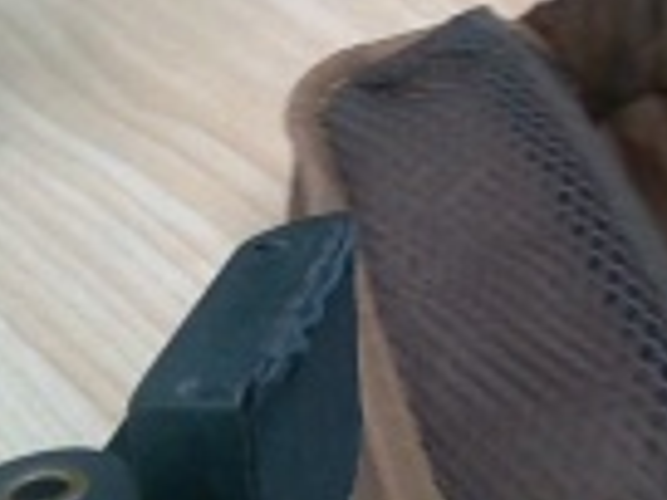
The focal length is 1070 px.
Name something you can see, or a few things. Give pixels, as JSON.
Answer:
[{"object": "mesh pocket", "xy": [595, 453]}]

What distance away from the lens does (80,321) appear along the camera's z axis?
0.918 ft

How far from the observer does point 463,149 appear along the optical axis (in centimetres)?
21.3

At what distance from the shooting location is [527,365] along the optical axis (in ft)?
0.57

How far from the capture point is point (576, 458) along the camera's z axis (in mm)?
157

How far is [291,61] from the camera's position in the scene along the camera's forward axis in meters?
0.34

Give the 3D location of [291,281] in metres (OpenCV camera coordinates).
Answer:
(-0.003, 0.003, 0.089)

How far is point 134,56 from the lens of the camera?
361 millimetres

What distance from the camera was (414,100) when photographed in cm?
23.2

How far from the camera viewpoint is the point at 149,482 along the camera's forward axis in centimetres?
7.4

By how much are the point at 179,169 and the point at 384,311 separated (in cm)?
13.3

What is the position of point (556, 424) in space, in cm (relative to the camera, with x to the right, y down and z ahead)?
(3.5, 2.7, 16.3)
